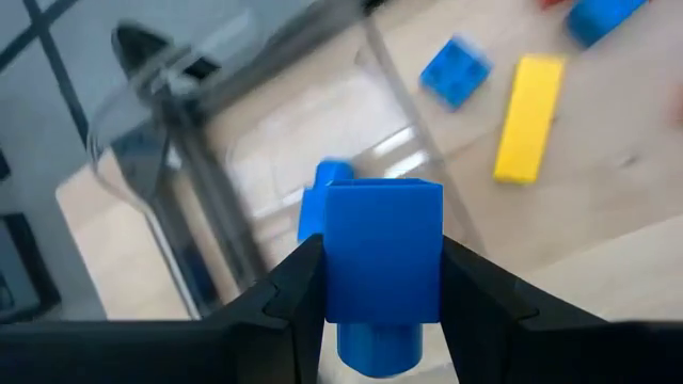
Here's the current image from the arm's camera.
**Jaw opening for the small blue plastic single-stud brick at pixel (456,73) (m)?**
0.031 m

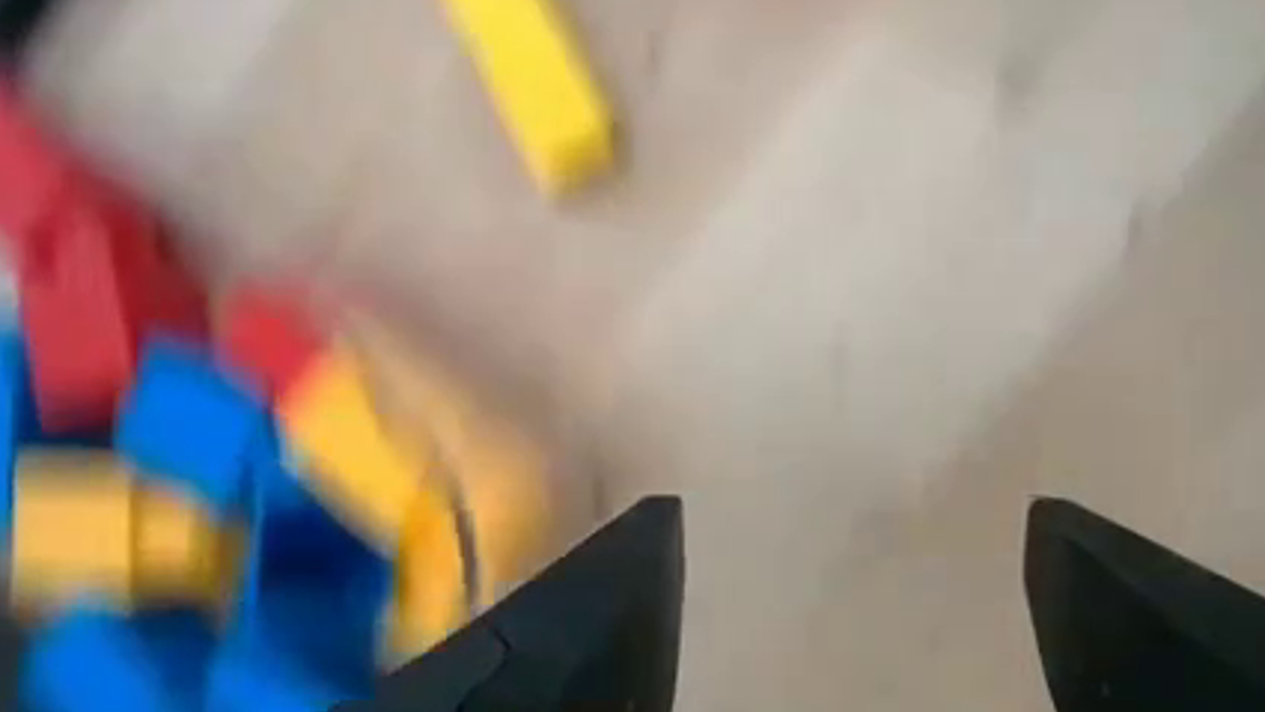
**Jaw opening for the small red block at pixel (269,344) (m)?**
0.024 m

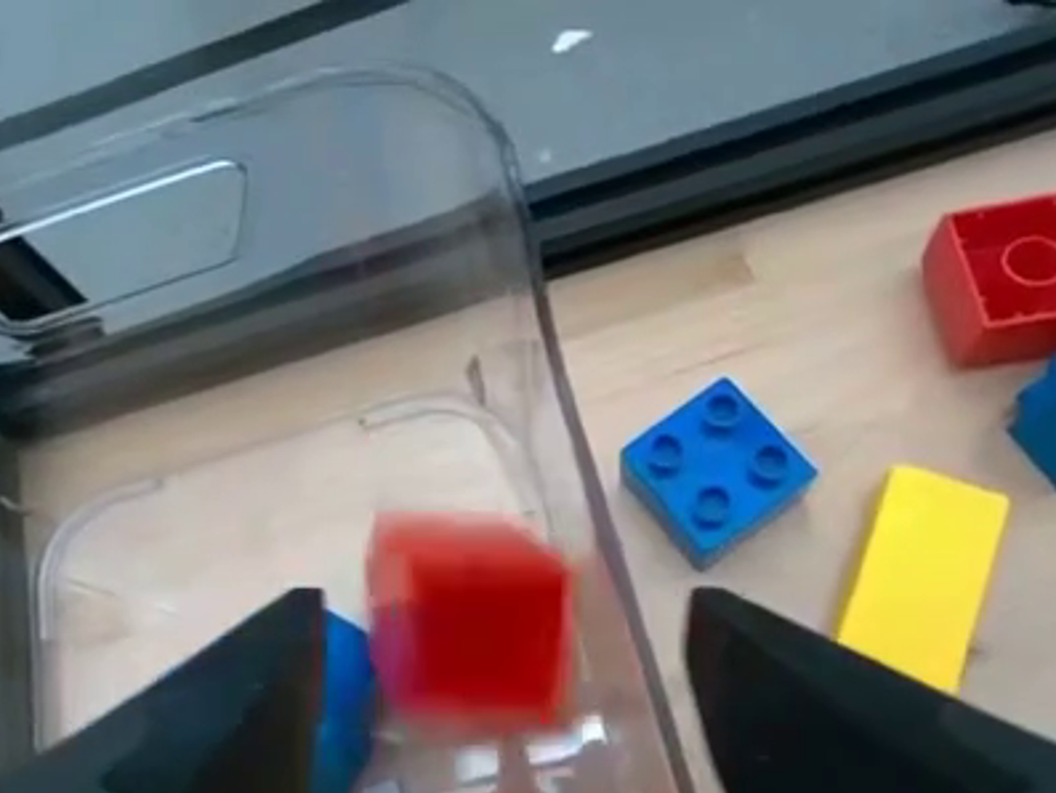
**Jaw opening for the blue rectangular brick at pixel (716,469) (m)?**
0.034 m

